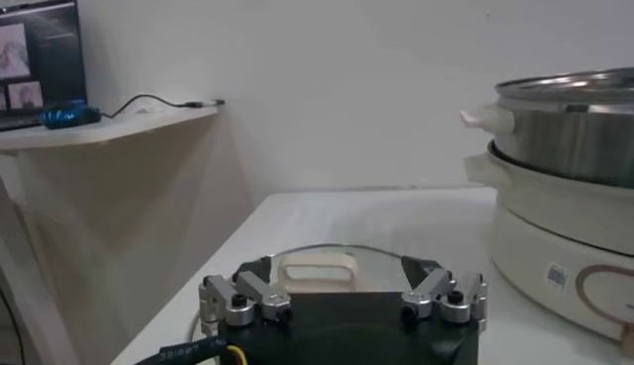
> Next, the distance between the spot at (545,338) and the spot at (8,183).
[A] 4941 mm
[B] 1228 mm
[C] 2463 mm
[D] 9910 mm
[B]
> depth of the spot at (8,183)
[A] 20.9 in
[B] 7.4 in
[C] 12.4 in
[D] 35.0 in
[D]
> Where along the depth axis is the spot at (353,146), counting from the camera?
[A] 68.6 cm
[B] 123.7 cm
[A]
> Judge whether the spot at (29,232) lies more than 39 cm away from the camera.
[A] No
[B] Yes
[B]
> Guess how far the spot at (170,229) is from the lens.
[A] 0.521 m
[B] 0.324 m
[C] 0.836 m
[C]
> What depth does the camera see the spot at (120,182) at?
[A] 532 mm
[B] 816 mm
[B]
